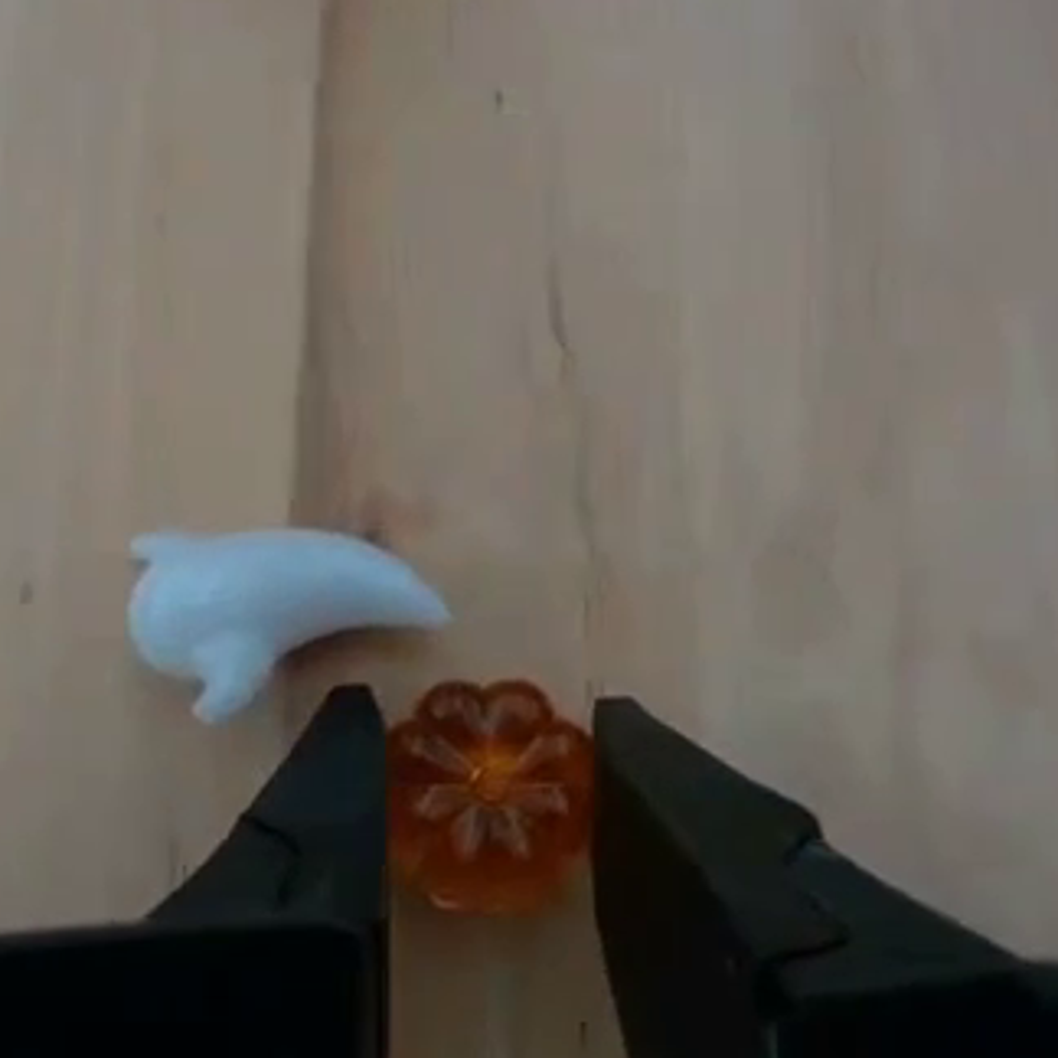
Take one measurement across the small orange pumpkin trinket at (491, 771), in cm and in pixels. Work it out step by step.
Physical span ~ 2.3 cm
Opposite edges: (491, 684), (491, 912)
Span in pixels = 912 - 684 = 228 px
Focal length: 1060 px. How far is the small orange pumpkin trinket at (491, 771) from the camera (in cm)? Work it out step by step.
Depth = focal length * physical span / span in pixels = 1060 * 2.3 / 228 = 10.7 cm
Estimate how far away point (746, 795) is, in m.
0.084
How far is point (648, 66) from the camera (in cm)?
14.4
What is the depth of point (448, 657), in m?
0.121
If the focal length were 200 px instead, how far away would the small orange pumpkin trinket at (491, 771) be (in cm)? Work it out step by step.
Depth = focal length * physical span / span in pixels = 200 * 2.3 / 228 = 2.0 cm
